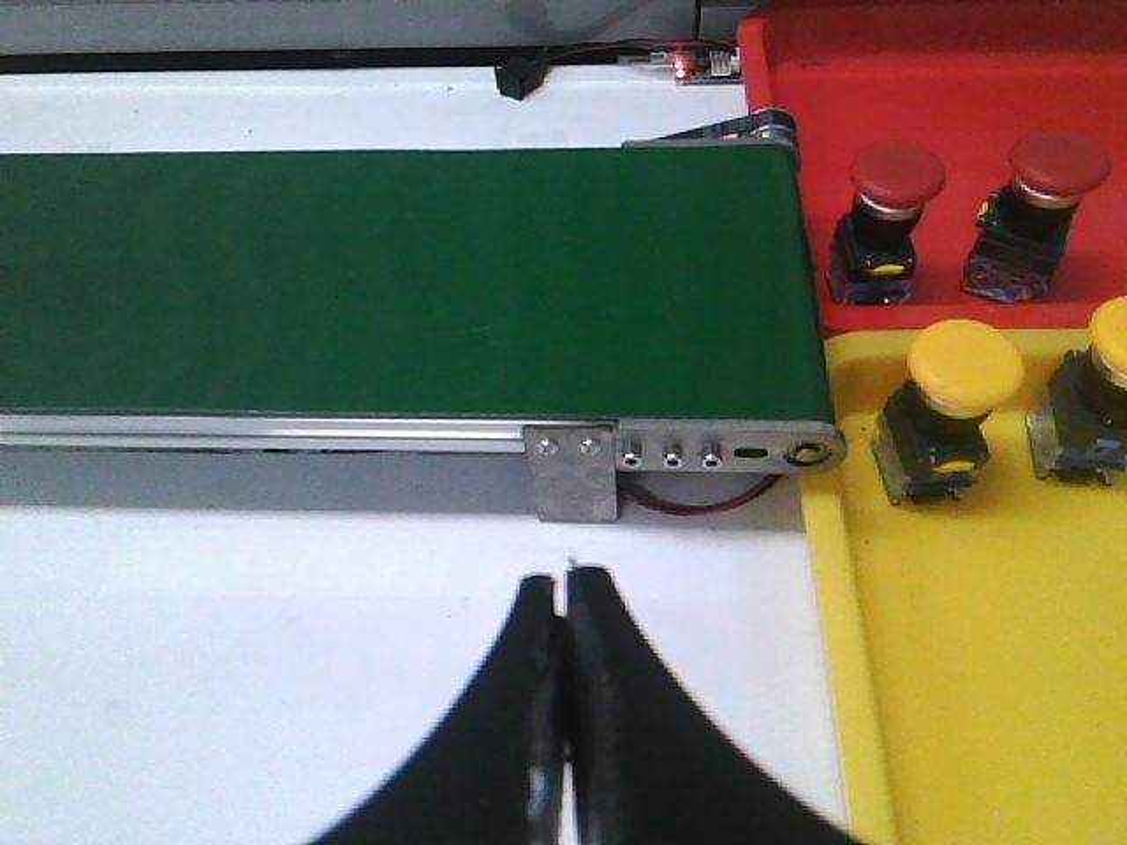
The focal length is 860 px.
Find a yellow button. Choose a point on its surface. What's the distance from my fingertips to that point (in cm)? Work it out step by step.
Where the fingertips would meet: at (574, 638), depth ≈ 11.7 cm
Yellow button: at (964, 365), depth ≈ 29.7 cm
Forward = object depth − fingertip depth = 29.7 − 11.7 = 18.0 cm
Right of the fingertips ≈ 13.4 cm
Down from the fingertips ≈ -4.5 cm
Total distance = √(forward² + right² + down²) = √(18.0² + 13.4² + (-4.5)²) = 22.9 cm
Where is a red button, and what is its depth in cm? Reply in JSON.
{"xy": [898, 175], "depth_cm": 35.7}
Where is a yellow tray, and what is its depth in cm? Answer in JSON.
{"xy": [976, 611], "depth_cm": 32.4}
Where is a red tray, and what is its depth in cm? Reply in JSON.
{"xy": [957, 78], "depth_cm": 51.6}
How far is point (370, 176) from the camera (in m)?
0.39
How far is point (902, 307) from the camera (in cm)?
37.7
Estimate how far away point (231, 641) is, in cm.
34.3
